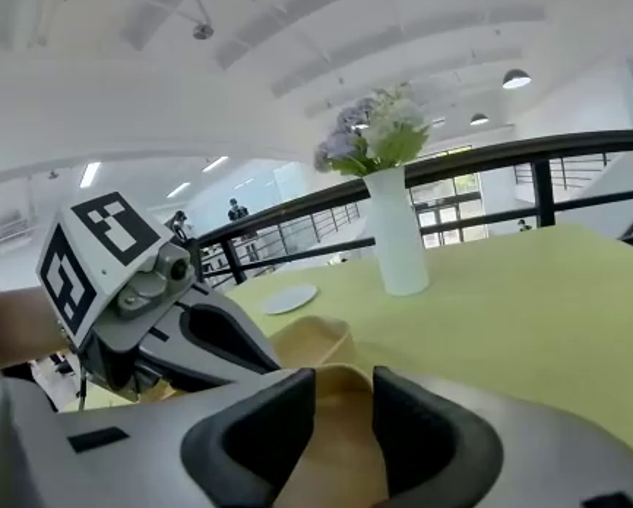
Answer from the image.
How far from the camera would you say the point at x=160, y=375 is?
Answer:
approx. 0.121 m
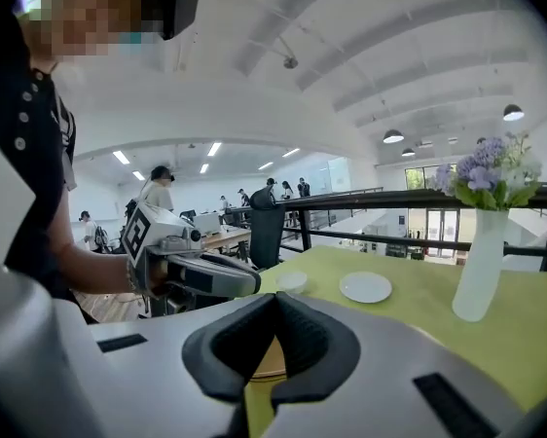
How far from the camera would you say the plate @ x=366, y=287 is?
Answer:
approx. 0.359 m
